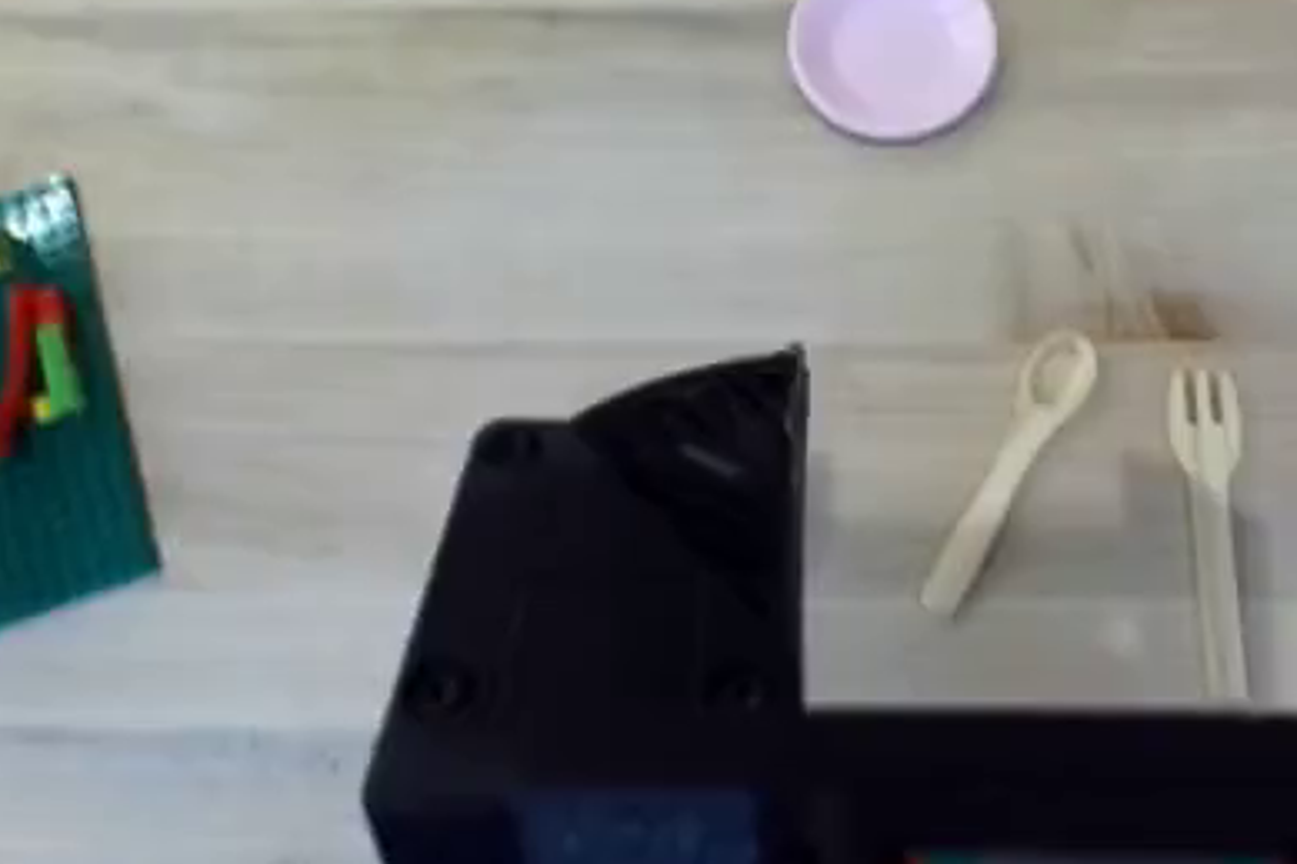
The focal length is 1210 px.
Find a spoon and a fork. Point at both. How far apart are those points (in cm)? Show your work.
Spoon: pixel (1058, 378), depth ~ 43.5 cm
Fork: pixel (1205, 421), depth ~ 43.2 cm
Difference in the image plane ~ 5.4 cm
Depth difference = 43.5 - 43.2 = 0.3 cm
Straight-line distance = sqrt(difference in the image plane**2 + depth difference**2) = sqrt(5.4**2 + 0.3**2) = 5.4 cm
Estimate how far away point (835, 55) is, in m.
0.469
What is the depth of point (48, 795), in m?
0.414
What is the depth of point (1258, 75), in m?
0.465
